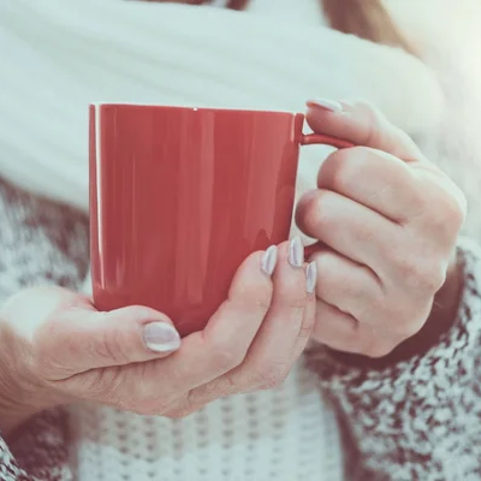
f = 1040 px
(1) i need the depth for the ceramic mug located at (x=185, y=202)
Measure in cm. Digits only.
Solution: 40.8
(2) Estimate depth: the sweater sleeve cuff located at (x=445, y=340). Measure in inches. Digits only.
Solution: 19.1
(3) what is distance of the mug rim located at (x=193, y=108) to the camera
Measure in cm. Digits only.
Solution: 39.9
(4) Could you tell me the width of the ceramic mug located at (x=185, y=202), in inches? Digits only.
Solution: 3.4
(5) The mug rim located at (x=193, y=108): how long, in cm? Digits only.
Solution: 8.1
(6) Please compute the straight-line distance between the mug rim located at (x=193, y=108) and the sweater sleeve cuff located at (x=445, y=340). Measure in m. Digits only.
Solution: 0.173
